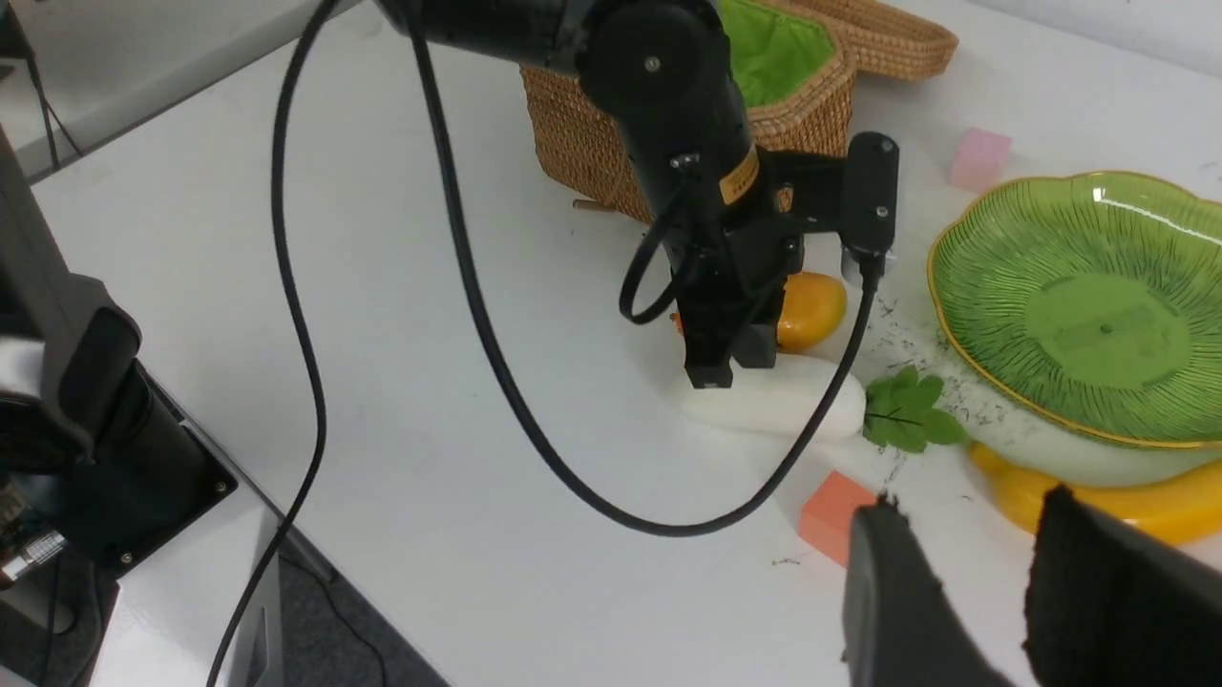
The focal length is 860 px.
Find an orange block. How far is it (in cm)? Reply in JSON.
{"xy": [833, 510], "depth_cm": 50.2}
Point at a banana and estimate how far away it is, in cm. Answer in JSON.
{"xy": [1165, 506], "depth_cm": 48.5}
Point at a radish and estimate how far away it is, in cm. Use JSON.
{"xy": [769, 405], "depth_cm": 55.6}
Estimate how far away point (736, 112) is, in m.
0.364
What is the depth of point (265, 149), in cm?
87.9
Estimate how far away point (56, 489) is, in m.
0.513
